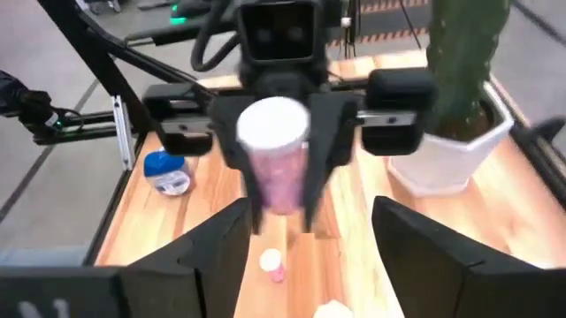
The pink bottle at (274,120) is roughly 0.025 m across.
